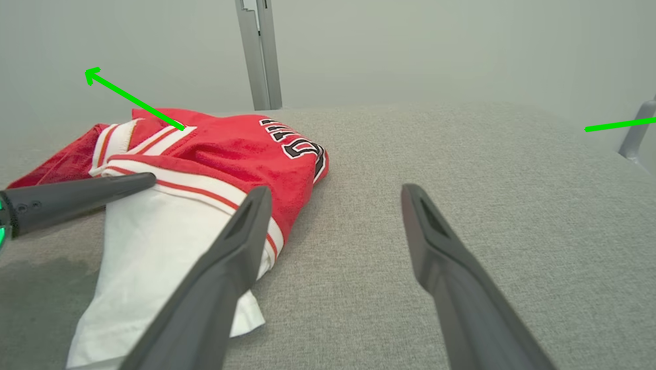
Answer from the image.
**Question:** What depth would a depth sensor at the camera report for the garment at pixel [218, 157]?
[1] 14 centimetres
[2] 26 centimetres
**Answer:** [2]

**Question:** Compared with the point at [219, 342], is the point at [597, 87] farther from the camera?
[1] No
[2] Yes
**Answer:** [2]

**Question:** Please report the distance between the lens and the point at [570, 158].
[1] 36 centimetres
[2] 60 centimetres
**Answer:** [1]

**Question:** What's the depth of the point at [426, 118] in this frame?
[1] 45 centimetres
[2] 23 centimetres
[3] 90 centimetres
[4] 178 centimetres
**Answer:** [1]

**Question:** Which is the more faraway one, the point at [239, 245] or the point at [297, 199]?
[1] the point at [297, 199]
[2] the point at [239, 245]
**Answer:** [1]

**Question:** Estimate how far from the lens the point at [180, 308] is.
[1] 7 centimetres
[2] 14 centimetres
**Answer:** [1]

